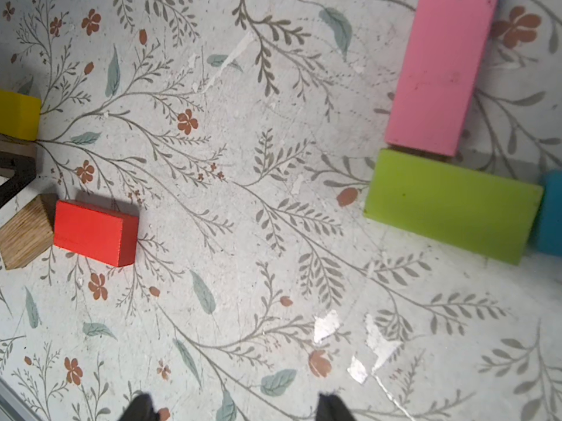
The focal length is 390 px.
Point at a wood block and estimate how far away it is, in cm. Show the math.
Location: (465, 207)
Opposite edges: (442, 240), (462, 168)
Apparent size = sqrt((462 - 442)**2 + (240 - 168)**2) = 75 px
Physical size ~ 2.9 cm
Depth = focal length * physical size / apparent size = 390 * 2.9 / 75 = 15.1 cm
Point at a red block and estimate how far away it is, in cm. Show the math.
Location: (94, 232)
Opposite edges: (89, 258), (101, 208)
Apparent size = sqrt((101 - 89)**2 + (258 - 208)**2) = 51 px
Physical size ~ 3.2 cm
Depth = focal length * physical size / apparent size = 390 * 3.2 / 51 = 24.5 cm
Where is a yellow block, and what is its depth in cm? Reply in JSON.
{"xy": [4, 110], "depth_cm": 28.9}
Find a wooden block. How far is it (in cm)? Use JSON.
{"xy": [453, 15], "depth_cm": 16.0}
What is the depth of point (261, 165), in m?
0.215
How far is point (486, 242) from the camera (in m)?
0.156
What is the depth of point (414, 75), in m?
0.167
